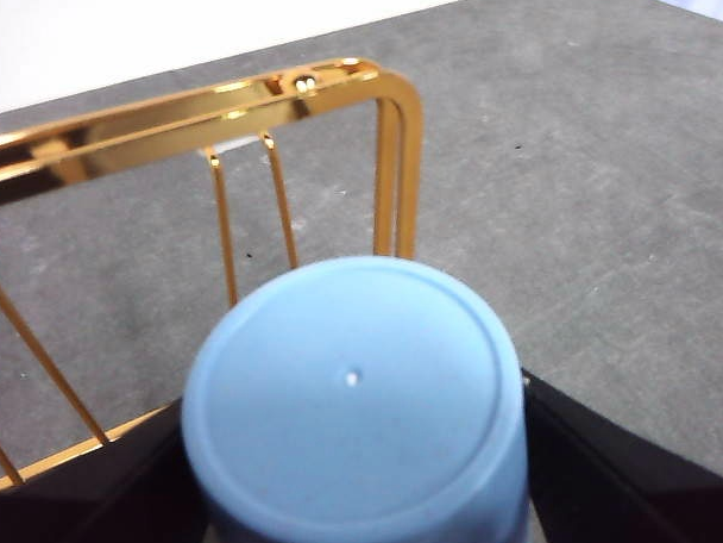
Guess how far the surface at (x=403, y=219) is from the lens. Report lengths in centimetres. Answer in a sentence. I'd estimate 17.4 centimeters.
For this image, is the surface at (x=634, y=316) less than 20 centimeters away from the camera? no
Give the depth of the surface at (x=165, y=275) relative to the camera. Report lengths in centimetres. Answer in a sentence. I'd say 32.7 centimeters.
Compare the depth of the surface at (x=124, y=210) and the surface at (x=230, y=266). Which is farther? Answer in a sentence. The surface at (x=124, y=210) is more distant.
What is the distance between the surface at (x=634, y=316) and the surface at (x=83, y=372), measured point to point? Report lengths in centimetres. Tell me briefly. Estimated: 29.3 centimeters.
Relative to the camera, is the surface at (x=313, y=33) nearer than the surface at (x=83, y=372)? no
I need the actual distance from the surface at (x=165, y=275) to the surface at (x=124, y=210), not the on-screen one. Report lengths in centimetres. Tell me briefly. Around 7.9 centimeters.
